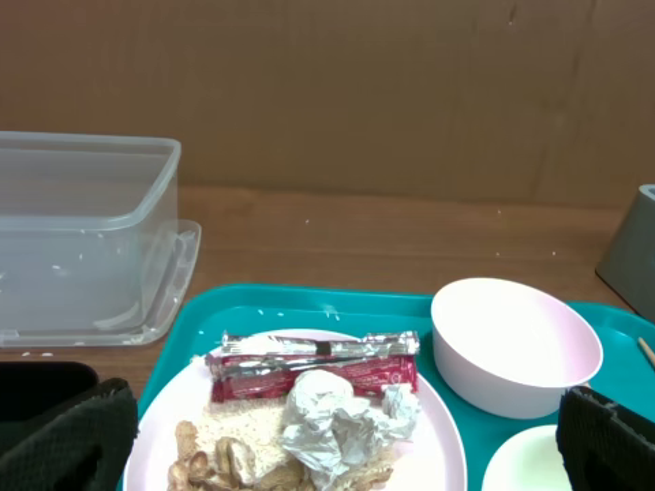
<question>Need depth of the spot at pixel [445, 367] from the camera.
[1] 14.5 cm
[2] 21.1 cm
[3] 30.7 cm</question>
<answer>3</answer>
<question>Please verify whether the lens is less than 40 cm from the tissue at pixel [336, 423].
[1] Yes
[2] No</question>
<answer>1</answer>
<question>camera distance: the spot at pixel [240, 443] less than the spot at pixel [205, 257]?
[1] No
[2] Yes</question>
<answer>2</answer>
